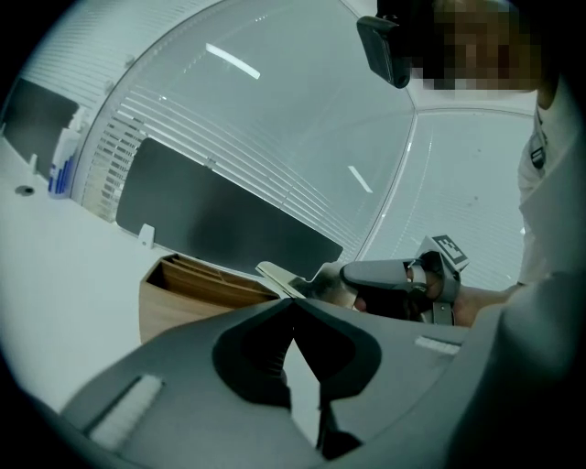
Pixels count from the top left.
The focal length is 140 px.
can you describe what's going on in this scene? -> a gripper with black fingertips is over a white table, next to a brown compartment box. a person on the right, with their face blurred out, has a grey and black device at their hand. dark panels and pale, glossy walls are behind them.
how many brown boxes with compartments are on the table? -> there's one brown box with compartments.
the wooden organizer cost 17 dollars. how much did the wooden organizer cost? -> it cost 17 dollars.
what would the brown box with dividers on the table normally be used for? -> storing and sorting small items
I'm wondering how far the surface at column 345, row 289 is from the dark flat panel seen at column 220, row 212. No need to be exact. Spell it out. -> three hundred eighty-six millimetres
